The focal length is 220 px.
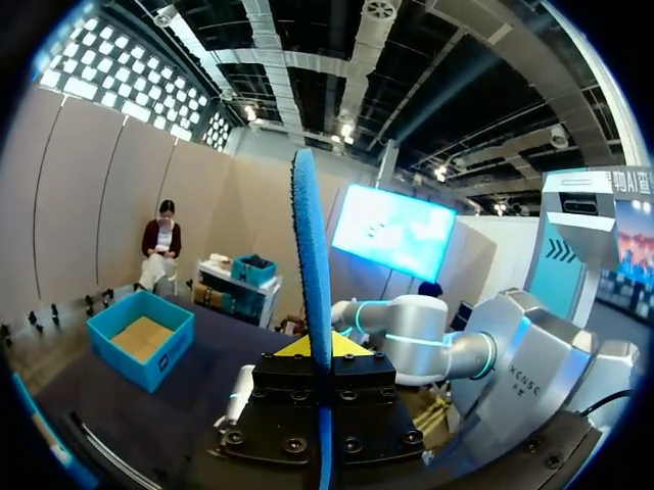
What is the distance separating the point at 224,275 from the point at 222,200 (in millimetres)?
1208

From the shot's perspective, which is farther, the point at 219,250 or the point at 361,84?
the point at 361,84

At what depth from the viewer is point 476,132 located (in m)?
3.48

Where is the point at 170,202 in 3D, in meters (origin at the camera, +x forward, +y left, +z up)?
(1.776, 1.601, 0.492)

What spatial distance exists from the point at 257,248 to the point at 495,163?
19.947ft

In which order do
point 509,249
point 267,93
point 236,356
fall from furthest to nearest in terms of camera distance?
point 267,93
point 509,249
point 236,356

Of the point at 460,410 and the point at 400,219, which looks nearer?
the point at 460,410

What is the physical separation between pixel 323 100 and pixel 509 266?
5.53 m

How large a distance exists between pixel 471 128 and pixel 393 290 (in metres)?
4.38

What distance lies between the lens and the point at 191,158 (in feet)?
6.63

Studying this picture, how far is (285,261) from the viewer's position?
2.45 meters

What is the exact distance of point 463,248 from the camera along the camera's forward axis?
7.124 ft

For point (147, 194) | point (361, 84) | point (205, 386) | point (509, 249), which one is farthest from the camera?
point (361, 84)

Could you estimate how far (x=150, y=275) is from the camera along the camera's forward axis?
1.46 m

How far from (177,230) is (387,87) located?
4.75 meters

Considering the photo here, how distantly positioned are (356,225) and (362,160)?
551.7cm

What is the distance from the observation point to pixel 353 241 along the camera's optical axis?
2050mm

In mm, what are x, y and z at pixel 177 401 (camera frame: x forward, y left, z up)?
(423, 458, -469)

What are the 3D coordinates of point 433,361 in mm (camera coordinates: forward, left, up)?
(340, -210, -216)

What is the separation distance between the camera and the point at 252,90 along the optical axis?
15.033ft

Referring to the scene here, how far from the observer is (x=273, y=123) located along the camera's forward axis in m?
6.15

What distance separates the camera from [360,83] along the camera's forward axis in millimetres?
3322

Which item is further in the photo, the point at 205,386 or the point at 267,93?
the point at 267,93
